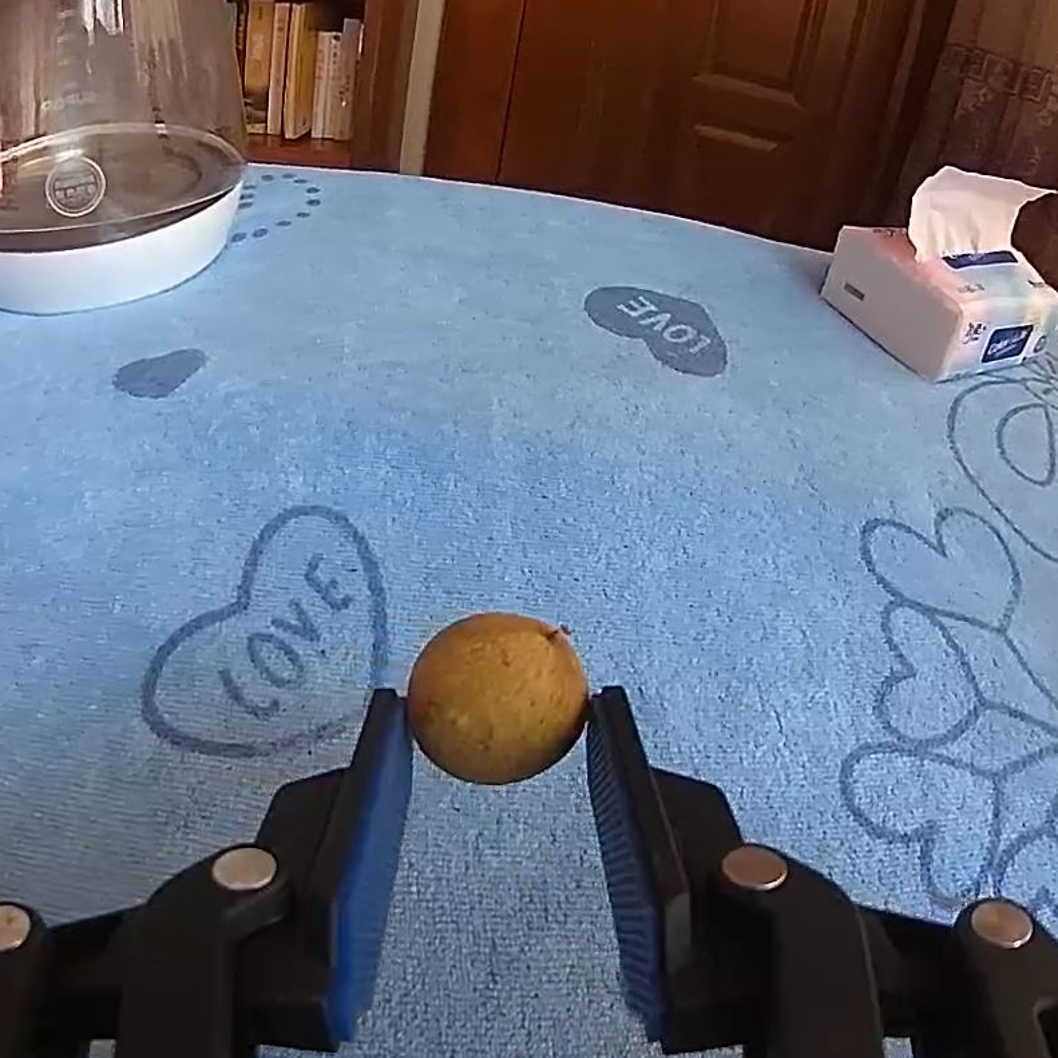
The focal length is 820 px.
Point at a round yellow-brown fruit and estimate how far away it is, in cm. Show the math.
Pixel: (495, 684)
Edges: (408, 698), (586, 698)
Span in pixels = 586 − 408 = 178 px
Actual span ≈ 2.5 cm
Distance = focal length × actual span ÷ span in pixels = 820 × 2.5 ÷ 178 = 11.5 cm
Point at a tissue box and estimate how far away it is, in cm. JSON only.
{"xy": [971, 309], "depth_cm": 34.9}
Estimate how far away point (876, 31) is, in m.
1.093
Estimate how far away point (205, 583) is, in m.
0.206
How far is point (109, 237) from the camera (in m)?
0.287
